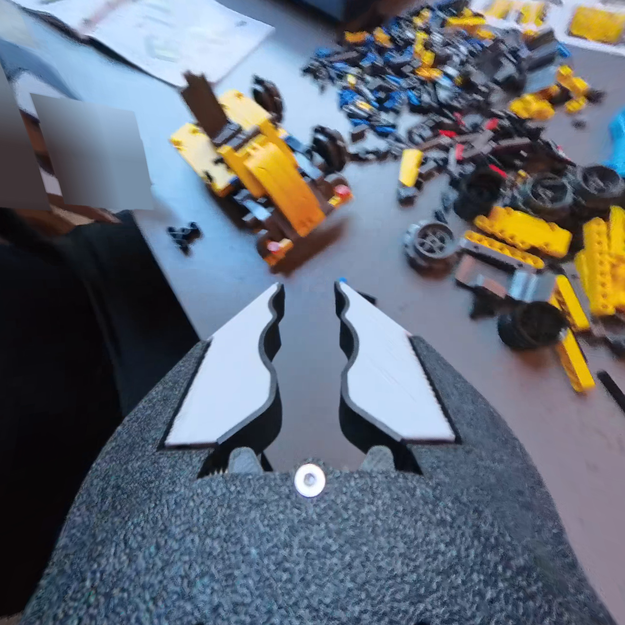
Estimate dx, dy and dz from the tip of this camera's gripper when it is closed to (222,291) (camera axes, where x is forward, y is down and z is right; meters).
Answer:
(0.052, -0.002, -0.069)

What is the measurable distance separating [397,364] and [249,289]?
146 millimetres

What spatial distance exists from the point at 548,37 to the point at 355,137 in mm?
191

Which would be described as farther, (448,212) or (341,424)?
(448,212)

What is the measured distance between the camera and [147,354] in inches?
11.31

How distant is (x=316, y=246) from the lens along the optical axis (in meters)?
0.212

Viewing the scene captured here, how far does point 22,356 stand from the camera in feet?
0.722

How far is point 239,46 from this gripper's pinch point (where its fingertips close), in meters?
0.317

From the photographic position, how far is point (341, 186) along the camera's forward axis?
193mm

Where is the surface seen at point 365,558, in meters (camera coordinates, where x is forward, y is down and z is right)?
(0.042, 0.039, 0.008)

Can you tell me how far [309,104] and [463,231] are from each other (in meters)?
0.192

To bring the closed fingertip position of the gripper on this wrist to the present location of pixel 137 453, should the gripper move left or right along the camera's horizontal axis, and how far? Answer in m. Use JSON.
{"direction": "left", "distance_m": 0.039}

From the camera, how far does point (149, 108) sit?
268 millimetres

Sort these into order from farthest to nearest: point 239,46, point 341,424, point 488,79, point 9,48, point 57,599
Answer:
1. point 239,46
2. point 488,79
3. point 9,48
4. point 341,424
5. point 57,599

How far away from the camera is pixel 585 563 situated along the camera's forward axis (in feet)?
0.472

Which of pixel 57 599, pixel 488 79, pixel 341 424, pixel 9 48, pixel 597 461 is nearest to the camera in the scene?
pixel 57 599

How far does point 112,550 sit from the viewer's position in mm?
43

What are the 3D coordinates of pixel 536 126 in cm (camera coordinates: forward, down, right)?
(22.3, -15.9, 19.1)

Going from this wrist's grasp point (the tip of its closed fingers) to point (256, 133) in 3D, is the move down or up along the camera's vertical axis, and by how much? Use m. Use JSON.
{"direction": "up", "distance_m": 0.109}

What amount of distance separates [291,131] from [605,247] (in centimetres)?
26.5

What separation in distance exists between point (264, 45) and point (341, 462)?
41.0cm

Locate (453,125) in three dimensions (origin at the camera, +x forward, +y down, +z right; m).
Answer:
(0.233, -0.166, 0.125)

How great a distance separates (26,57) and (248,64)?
184 mm

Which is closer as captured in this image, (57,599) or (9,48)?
(57,599)

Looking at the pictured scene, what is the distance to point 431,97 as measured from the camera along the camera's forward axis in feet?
0.805

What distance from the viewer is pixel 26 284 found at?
0.252 m

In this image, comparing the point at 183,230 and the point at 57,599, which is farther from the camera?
the point at 183,230
